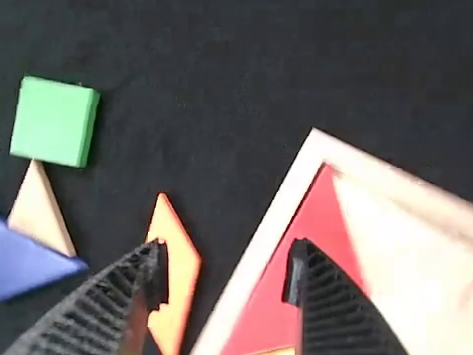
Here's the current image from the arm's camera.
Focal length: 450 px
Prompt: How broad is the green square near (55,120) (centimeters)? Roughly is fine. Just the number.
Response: 4

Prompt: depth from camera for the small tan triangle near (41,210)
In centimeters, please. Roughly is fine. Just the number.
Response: 21

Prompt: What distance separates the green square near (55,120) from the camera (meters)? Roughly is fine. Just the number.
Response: 0.20

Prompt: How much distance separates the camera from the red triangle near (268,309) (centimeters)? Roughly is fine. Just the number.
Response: 20

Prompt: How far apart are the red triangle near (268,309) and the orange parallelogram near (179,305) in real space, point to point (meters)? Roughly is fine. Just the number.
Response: 0.04

